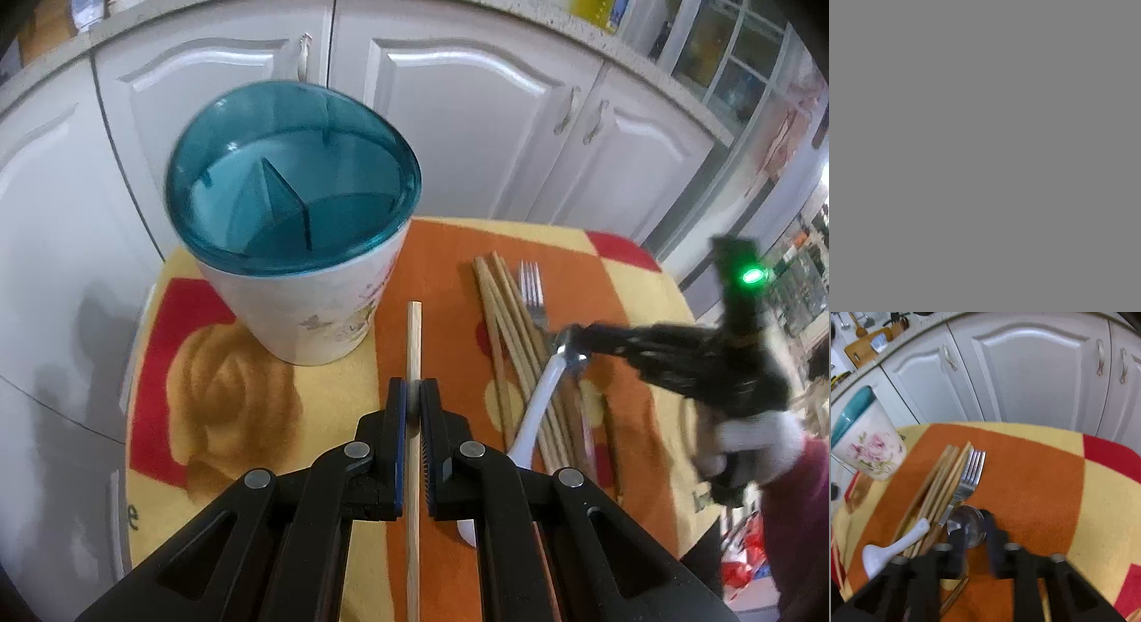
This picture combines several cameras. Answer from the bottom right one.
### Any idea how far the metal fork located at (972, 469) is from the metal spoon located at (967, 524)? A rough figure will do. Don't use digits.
seventy-two millimetres

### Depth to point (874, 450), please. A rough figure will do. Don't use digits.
one hundred sixty-seven millimetres

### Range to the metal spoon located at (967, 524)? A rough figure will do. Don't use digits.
one hundred thirteen millimetres

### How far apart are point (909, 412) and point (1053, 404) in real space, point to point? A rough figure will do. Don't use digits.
seven hundred thirty-six millimetres

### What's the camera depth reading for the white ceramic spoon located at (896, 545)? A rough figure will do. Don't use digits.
one hundred twenty-four millimetres

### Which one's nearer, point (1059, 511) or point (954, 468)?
point (1059, 511)

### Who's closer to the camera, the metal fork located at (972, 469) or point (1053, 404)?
the metal fork located at (972, 469)

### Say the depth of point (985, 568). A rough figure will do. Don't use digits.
one hundred eight millimetres

